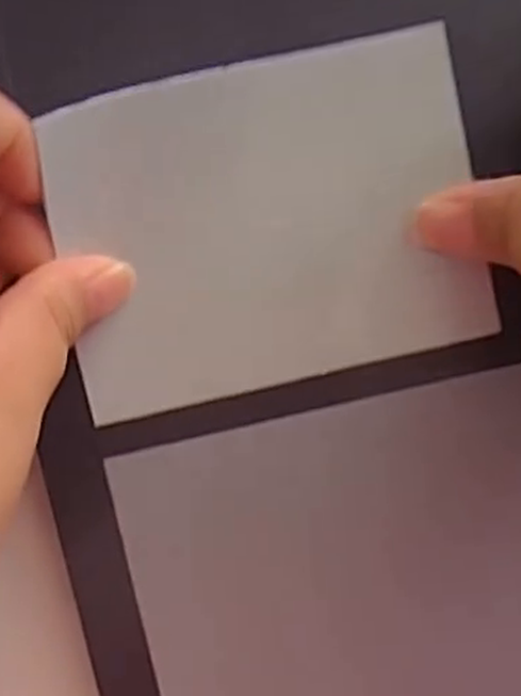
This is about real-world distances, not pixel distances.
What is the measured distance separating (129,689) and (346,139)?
15.7 cm

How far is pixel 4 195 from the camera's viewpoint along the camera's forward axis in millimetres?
194

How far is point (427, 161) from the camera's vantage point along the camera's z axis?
22.3 cm

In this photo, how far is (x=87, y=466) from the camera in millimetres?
217

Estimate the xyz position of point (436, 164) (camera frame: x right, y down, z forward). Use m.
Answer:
(0.045, -0.047, 0.223)

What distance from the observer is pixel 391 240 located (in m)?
0.227

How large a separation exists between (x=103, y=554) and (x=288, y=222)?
10.1 cm

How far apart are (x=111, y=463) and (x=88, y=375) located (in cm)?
2.4

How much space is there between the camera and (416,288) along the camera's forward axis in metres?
0.227

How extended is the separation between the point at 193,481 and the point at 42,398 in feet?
0.200

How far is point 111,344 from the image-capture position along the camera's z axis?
22.0 centimetres

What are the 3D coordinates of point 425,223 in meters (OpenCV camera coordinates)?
(0.041, -0.031, 0.216)

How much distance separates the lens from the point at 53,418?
216mm

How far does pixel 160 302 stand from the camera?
22.4 centimetres

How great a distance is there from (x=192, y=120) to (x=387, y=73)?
5.1 centimetres

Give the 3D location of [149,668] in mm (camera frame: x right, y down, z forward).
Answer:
(-30, 86, 221)

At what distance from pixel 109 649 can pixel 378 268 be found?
0.125m

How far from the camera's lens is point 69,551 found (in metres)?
0.219
